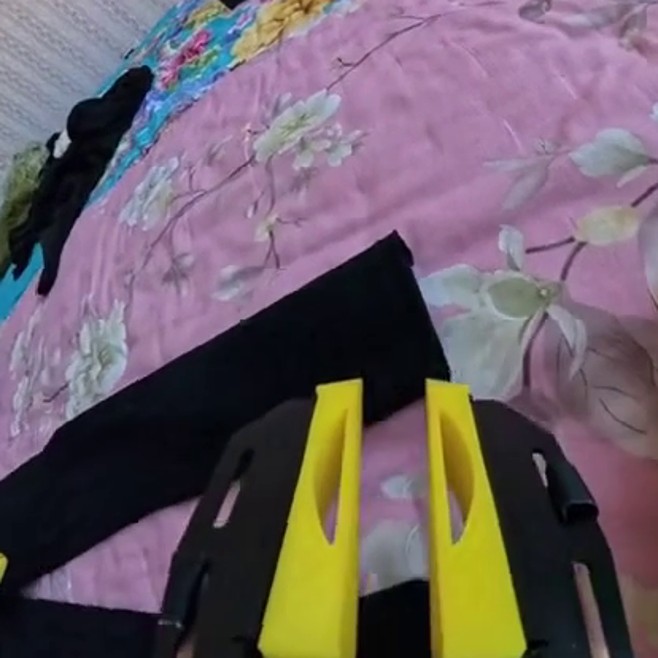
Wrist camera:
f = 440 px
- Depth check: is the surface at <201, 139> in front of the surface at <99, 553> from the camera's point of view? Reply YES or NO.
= NO
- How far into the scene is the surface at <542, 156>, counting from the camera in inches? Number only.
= 9.7
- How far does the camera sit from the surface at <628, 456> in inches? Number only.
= 6.2
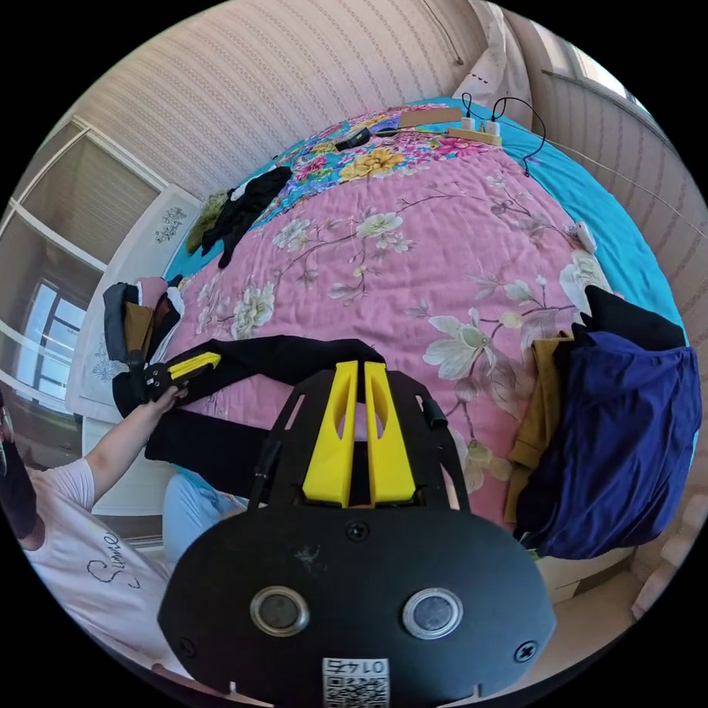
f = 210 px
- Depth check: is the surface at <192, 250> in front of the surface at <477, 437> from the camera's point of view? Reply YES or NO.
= NO
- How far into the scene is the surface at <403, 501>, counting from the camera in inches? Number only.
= 2.2
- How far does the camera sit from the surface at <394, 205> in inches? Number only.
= 16.2
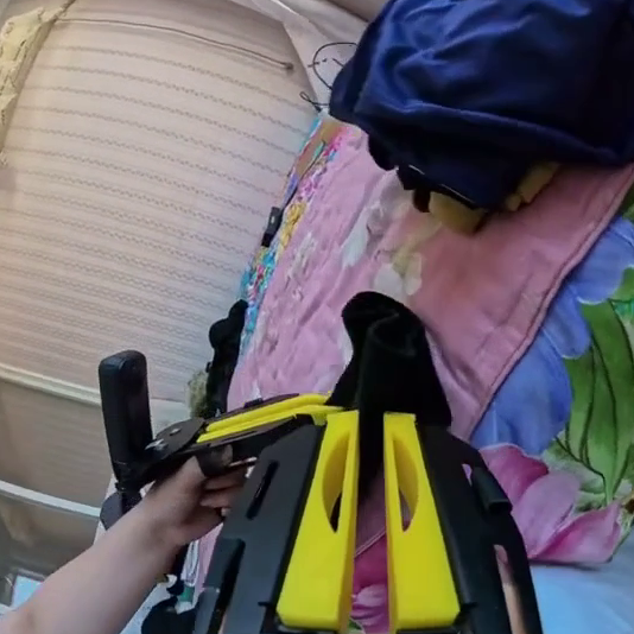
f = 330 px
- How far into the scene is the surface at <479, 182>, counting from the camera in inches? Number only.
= 5.7
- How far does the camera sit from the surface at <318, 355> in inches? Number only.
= 15.5
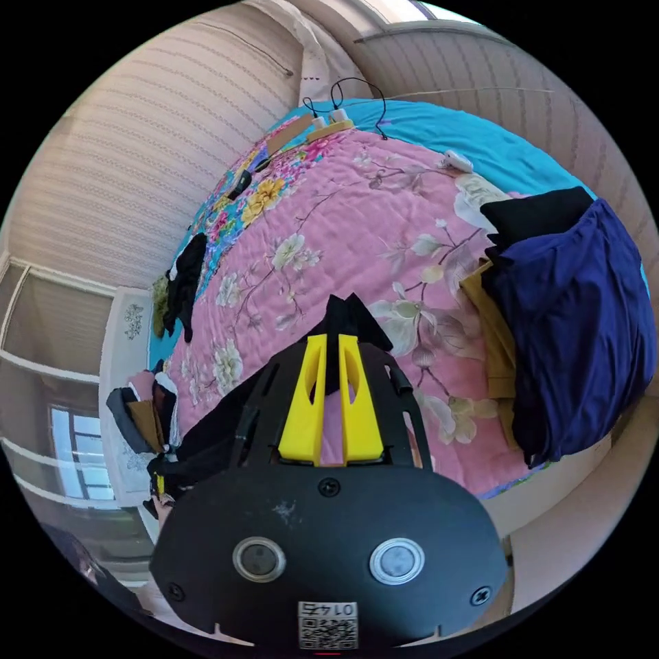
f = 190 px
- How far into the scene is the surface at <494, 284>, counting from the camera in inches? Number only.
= 5.8
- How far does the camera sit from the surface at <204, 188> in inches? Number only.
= 42.4
